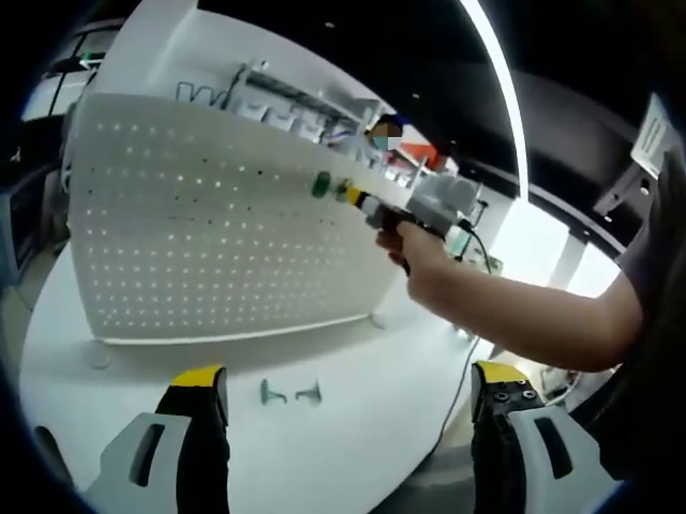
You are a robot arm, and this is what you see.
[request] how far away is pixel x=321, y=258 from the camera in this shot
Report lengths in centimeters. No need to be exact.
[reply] roughly 42 centimeters
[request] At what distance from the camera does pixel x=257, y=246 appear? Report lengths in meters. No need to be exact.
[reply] roughly 0.33 meters
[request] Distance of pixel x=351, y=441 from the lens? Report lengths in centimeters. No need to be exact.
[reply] roughly 28 centimeters
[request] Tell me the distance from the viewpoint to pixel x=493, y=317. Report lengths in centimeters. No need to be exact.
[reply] roughly 19 centimeters
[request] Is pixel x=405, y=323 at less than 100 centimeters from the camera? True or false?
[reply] true
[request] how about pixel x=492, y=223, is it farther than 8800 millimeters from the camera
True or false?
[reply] false
